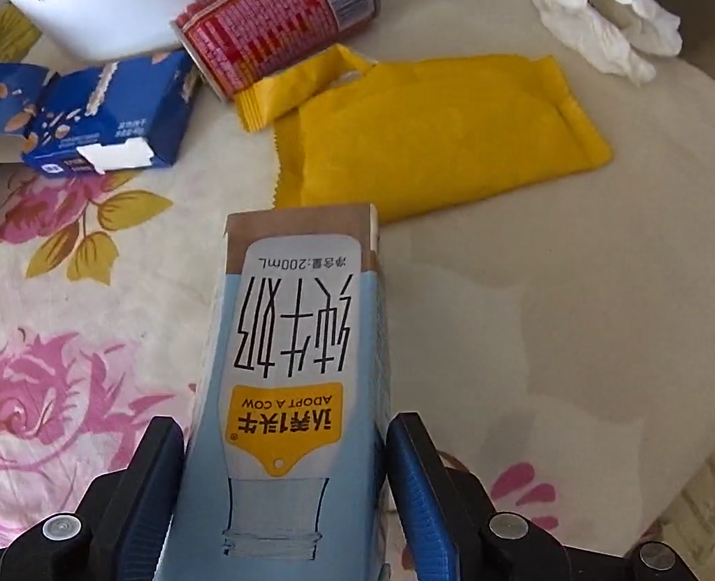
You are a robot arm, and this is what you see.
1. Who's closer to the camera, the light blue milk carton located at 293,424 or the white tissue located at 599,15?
The light blue milk carton.
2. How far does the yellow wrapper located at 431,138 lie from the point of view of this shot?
17.5 centimeters.
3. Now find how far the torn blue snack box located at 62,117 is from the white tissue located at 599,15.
26.5 centimeters.
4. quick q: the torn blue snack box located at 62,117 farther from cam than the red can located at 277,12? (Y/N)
Y.
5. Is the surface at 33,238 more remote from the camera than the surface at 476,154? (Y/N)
Y.
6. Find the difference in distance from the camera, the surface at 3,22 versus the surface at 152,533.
25.7 centimeters.
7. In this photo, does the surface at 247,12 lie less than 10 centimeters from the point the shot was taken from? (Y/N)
N.
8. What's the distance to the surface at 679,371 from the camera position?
14.1 centimeters.
